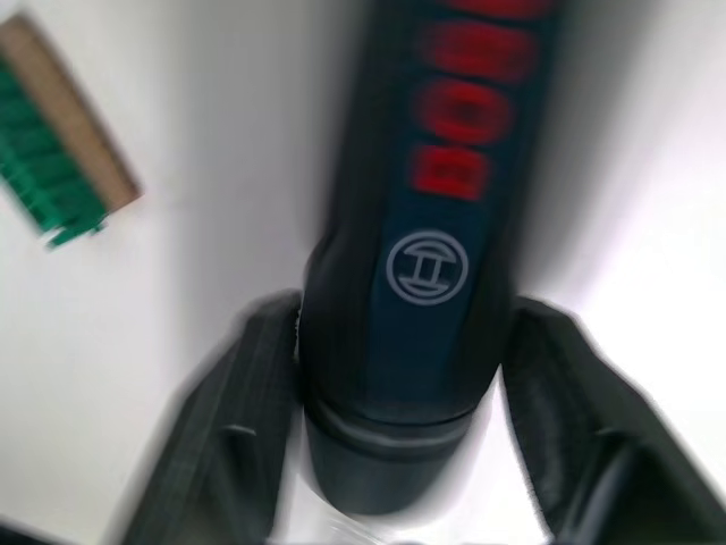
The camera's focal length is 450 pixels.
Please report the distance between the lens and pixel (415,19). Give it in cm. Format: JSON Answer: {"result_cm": 6.2}
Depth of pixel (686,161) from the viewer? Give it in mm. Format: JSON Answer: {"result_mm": 90}
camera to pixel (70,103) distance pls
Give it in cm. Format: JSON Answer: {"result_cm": 10.1}
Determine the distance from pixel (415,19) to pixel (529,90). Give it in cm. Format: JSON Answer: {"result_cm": 1.9}
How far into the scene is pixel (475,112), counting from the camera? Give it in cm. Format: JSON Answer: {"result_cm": 6.4}
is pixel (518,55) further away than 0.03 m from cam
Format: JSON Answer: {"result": true}
